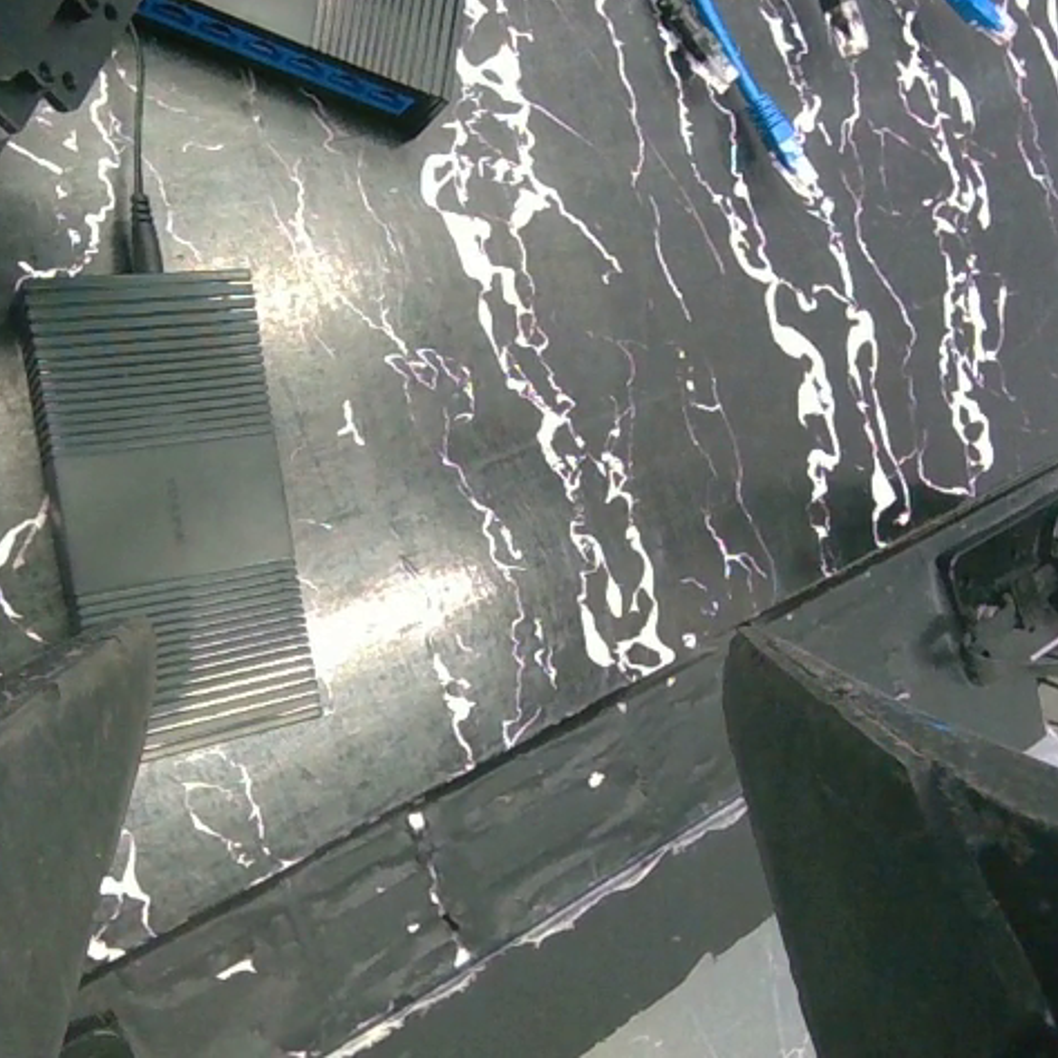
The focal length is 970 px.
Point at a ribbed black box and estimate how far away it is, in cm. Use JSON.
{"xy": [171, 511], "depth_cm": 28.2}
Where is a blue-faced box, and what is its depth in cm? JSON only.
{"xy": [305, 30], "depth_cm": 30.4}
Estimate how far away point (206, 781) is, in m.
0.310
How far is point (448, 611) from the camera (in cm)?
35.1
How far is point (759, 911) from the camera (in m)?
0.414
